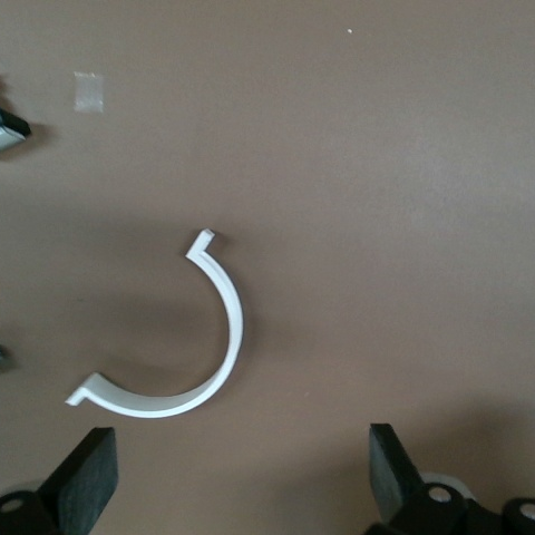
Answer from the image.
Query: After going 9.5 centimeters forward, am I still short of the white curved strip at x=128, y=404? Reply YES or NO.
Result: YES
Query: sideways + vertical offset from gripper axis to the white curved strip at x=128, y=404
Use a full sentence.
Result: Aligning the claw with the white curved strip at x=128, y=404 in the gripper frame takes 11.5 centimeters left and 7.1 centimeters down.
